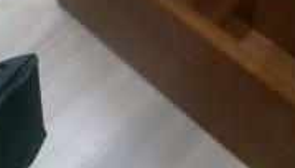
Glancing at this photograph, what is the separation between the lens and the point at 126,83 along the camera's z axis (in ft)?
0.545

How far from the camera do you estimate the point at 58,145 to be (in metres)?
0.148

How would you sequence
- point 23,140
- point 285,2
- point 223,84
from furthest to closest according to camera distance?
point 285,2
point 223,84
point 23,140

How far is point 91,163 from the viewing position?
146 mm

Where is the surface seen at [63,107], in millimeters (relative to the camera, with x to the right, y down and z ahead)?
(-37, 10, 157)

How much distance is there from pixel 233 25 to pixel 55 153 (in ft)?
0.358

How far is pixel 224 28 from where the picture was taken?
186mm

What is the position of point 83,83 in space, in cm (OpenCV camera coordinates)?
(-2.9, -0.1, 16.4)

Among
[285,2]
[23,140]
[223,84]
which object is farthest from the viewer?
[285,2]

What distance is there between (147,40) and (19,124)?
0.256ft

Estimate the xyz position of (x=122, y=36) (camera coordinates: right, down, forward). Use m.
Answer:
(-0.011, -0.021, 0.158)

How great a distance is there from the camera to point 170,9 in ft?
0.412

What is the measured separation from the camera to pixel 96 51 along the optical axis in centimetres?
17.3

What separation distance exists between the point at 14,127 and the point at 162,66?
8.3 cm

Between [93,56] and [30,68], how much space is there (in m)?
0.088

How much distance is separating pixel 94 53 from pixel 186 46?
0.188 ft

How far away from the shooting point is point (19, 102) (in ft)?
0.257

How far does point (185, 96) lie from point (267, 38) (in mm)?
63

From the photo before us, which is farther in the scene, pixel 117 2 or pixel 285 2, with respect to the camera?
pixel 285 2

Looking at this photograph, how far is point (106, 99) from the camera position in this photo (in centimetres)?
16.1

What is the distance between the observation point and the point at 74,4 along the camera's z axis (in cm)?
17.1

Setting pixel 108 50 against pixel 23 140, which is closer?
pixel 23 140

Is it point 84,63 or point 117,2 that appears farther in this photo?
point 84,63
